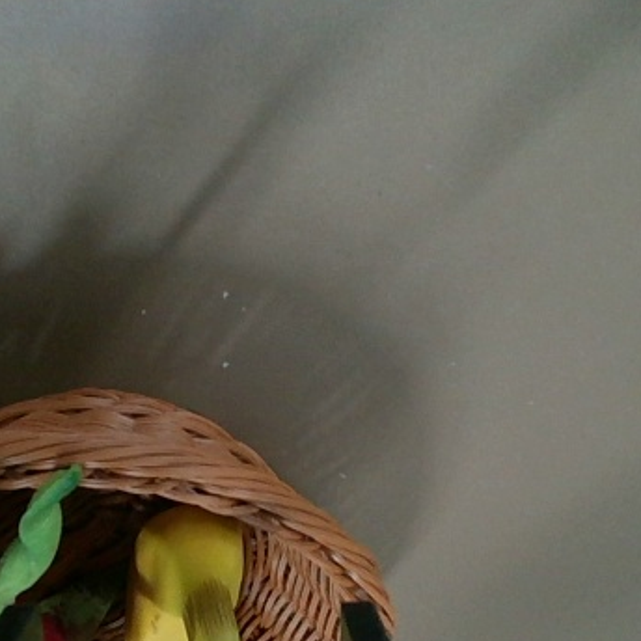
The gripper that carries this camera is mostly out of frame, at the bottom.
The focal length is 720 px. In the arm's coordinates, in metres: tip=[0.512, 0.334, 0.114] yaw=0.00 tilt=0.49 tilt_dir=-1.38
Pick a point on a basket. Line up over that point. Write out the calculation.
Basket: pixel (150, 455)
Going straight down, the gripper lands at: (180, 477)
Gap right in the image ≈ -0.008 m
Gap up in the image ≈ 0.008 m
Image right, in the arm's axes = (cos(yaw), sin(yaw)) = (cos(0.00), sin(0.00)) = (1.000, 0.000)
Image up, in the arm's axes = (-sin(yaw), cos(yaw)) = (0.000, 1.000)
Move = gap right × image right + gap up × image up = -0.008 × (1.000, 0.000) + 0.008 × (0.000, 1.000) = (-0.008, 0.008) m
Goal = tip + move = (0.512, 0.334) + (-0.008, 0.008) = (0.504, 0.342) m
Length of the move = √((-0.008)² + 0.008²) = 0.011 m
Lined up already (within 0.02 m)? 0.011 < 0.02, so yes
